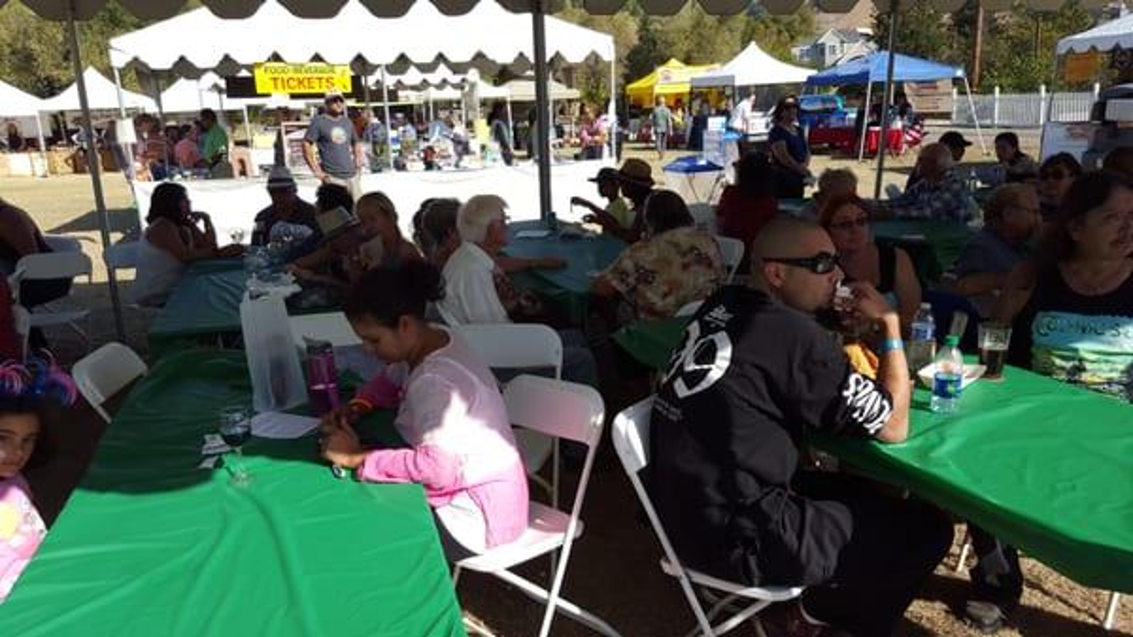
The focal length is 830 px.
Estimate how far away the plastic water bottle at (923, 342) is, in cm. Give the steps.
Opposite edges: (921, 302), (921, 368)
Actual size ~ 19.3 cm
Apparent size = 368 - 302 = 66 px
Depth = focal length * actual size / apparent size = 830 * 19.3 / 66 = 242.7 cm
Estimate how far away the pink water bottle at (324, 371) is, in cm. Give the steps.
Opposite edges: (316, 339), (324, 415)
Actual size ~ 22.2 cm
Apparent size = sqrt((324 - 316)**2 + (415 - 339)**2) = 76 px
Depth = focal length * actual size / apparent size = 830 * 22.2 / 76 = 242.4 cm
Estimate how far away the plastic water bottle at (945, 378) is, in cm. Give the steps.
Opposite edges: (950, 334), (945, 412)
Actual size ~ 20.0 cm
Apparent size = sqrt((950 - 945)**2 + (412 - 334)**2) = 78 px
Depth = focal length * actual size / apparent size = 830 * 20.0 / 78 = 212.8 cm
